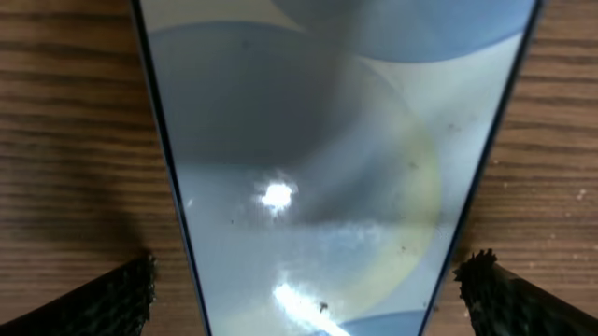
In this image, how far are the gripper's fingertips from the phone (centimeters)? Leave out the unit.
6
